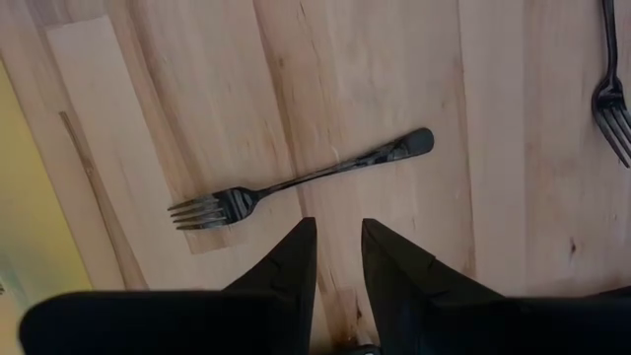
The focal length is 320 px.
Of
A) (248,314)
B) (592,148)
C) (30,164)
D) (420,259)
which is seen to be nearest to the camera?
(248,314)

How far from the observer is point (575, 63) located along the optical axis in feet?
0.775

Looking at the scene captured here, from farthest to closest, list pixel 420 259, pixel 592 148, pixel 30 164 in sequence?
pixel 592 148 > pixel 30 164 > pixel 420 259

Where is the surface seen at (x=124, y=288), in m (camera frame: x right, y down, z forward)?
(-0.152, 0.085, 0.250)

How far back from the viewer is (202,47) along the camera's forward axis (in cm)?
21.1

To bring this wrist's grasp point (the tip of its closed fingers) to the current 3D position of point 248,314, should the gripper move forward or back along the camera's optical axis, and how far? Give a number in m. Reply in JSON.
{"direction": "back", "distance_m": 0.074}

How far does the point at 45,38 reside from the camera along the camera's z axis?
20.2 centimetres

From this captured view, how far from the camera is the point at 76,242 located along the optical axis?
23.7cm

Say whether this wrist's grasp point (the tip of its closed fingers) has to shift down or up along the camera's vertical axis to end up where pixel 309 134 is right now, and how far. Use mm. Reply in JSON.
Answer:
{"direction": "up", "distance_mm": 52}

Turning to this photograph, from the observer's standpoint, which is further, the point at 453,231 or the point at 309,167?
the point at 453,231

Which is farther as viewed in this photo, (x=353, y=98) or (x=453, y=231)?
(x=453, y=231)

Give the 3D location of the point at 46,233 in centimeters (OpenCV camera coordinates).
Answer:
(-20.0, 3.9, 23.4)

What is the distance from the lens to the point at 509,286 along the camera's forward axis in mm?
283

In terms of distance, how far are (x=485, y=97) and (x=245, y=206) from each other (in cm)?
19.5

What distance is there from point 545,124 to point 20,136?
1.254 feet

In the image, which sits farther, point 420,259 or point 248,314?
point 420,259

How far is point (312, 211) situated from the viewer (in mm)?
247

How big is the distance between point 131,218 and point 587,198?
36.8 cm

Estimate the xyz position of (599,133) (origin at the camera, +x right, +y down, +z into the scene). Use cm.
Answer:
(22.6, -3.8, 25.3)

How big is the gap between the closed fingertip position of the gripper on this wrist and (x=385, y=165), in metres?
0.143

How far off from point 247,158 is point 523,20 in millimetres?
220

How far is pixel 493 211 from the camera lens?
26.2 cm

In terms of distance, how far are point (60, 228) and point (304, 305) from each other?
0.822ft

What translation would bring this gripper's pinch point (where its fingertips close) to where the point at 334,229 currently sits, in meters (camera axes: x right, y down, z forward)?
(0.003, 0.019, 0.143)

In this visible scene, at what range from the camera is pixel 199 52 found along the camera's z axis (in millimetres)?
212

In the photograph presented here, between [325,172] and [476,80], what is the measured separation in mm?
130

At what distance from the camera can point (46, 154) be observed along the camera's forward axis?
220mm
